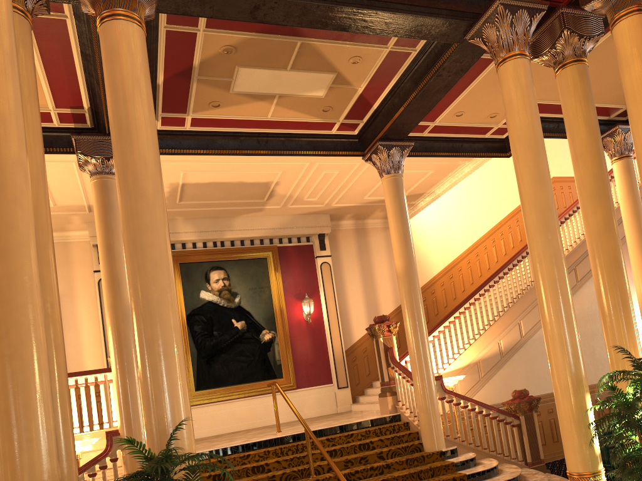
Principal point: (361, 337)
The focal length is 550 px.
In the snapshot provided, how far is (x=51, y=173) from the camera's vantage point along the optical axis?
28.9 ft

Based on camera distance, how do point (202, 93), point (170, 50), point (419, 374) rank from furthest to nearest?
point (419, 374), point (202, 93), point (170, 50)

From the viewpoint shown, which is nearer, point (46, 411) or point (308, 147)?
point (46, 411)

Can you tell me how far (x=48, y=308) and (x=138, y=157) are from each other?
1332mm

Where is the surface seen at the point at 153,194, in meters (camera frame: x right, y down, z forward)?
(-1.66, -1.12, 4.26)

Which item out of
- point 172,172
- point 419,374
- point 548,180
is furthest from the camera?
point 172,172

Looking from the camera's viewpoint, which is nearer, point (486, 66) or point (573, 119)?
point (573, 119)

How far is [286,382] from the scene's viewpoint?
41.4 feet

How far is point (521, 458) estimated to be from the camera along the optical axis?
9.09 meters

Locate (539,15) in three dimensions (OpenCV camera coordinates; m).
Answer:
(1.84, -3.47, 5.87)

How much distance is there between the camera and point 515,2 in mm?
5699

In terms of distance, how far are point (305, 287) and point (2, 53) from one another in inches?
391

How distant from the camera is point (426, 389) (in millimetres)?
8484

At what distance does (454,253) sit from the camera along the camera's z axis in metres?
15.1

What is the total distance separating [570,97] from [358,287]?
8.28 metres

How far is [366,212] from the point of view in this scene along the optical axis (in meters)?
13.5

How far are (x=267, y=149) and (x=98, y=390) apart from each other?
6.41 metres

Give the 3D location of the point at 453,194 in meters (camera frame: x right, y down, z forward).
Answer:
(2.47, -4.04, 15.38)

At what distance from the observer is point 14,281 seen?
10.2 ft

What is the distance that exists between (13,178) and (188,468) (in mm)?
2031

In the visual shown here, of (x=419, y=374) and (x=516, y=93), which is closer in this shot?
(x=516, y=93)

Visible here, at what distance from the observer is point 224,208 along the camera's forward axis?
11.6 m

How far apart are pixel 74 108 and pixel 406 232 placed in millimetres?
4885
